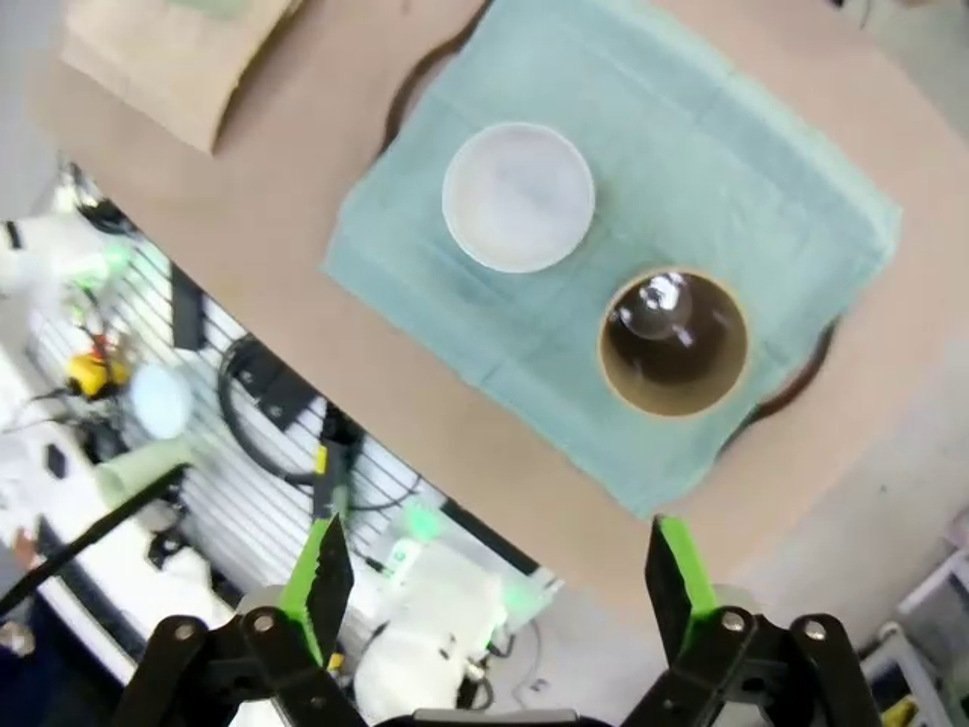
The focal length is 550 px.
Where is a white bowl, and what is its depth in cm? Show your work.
Location: (518, 199)
Edge pixels: (442, 198), (594, 198)
Span in pixels = 594 − 442 = 152 px
Actual span ≈ 11.4 cm
Depth = focal length × actual span / span in pixels = 550 × 11.4 / 152 = 41.2 cm
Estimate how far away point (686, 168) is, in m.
0.401
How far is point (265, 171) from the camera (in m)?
0.484
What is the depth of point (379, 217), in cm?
45.1
